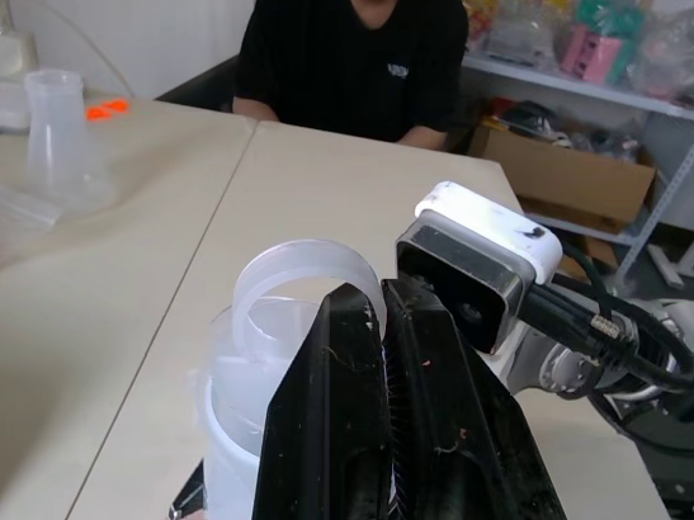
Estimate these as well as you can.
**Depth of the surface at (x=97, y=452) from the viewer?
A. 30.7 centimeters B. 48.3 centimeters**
A.

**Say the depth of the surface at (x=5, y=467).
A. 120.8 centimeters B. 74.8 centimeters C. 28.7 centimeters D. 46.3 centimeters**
C.

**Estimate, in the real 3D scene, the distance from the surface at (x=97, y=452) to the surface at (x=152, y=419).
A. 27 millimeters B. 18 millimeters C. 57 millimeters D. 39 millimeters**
D.

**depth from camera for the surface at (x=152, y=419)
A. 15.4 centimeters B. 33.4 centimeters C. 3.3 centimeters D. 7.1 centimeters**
B.

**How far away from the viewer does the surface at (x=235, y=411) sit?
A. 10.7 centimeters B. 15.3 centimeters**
A.

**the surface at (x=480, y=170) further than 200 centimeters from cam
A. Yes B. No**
B.

